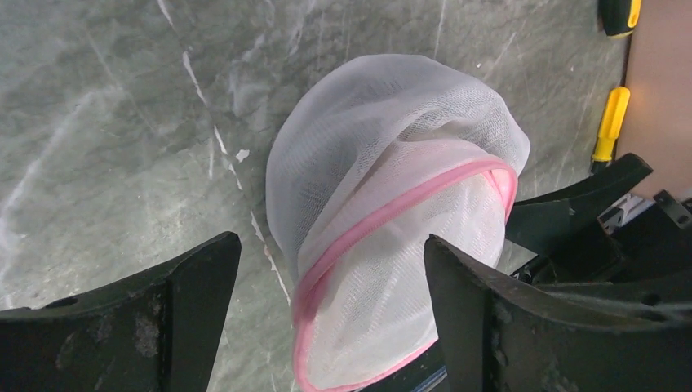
Which is at less depth: pixel (106, 134) or pixel (261, 349)?
A. pixel (106, 134)
B. pixel (261, 349)
A
Which is at less depth: pixel (649, 91) or pixel (54, 215)?
A. pixel (54, 215)
B. pixel (649, 91)
A
Which is at less depth: pixel (320, 37) or pixel (220, 327)?
A. pixel (320, 37)
B. pixel (220, 327)
B
Please give distance of pixel (106, 134) from pixel (261, 349).
A. 183 mm
B. 95 mm
A
How far is pixel (92, 235) from me, looking through this camera?
A. 451 mm
B. 187 mm
C. 700 mm
D. 290 mm
B
How long would a straight line from pixel (649, 91) to pixel (320, 37) be?
A. 186 mm
B. 373 mm
C. 263 mm
B
